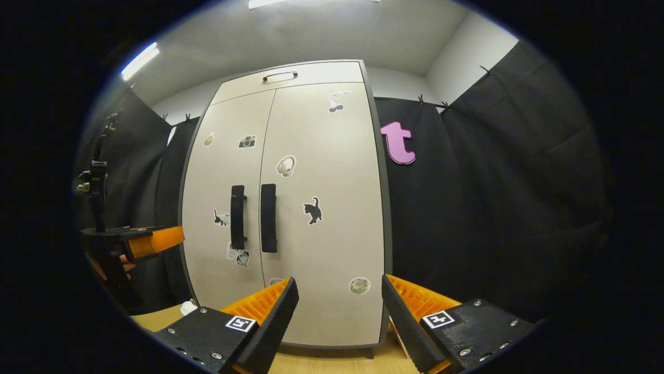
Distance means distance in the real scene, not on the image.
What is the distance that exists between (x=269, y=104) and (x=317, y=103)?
0.134 metres

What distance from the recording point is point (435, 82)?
1370mm

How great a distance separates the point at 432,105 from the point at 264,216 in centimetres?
119.1

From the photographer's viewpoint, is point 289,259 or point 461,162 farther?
point 461,162

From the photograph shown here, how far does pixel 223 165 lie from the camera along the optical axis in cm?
38.1

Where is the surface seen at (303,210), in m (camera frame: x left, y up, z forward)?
(0.057, -0.053, 0.348)

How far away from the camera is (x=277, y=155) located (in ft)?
1.243

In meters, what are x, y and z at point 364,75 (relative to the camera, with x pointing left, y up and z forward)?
(-0.096, 0.383, 0.435)

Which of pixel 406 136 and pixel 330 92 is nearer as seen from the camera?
pixel 330 92

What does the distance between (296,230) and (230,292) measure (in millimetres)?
262

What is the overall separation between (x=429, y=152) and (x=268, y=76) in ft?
2.773

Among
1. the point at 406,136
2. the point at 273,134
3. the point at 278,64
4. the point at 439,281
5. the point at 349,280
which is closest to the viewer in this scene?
the point at 349,280

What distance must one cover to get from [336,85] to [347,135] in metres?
0.200

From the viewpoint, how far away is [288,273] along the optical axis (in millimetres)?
320

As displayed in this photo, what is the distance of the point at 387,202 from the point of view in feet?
1.113

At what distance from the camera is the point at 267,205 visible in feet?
1.053

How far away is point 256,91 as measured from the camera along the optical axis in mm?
439

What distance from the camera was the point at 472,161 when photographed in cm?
69.0

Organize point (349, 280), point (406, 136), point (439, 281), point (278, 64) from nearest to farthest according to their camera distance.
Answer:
point (349, 280) → point (439, 281) → point (406, 136) → point (278, 64)

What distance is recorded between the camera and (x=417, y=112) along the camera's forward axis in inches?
36.05

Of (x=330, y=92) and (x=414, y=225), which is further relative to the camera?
(x=414, y=225)

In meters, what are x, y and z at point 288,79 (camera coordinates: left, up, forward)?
(0.136, 0.376, 0.445)

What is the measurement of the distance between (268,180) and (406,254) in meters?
0.693
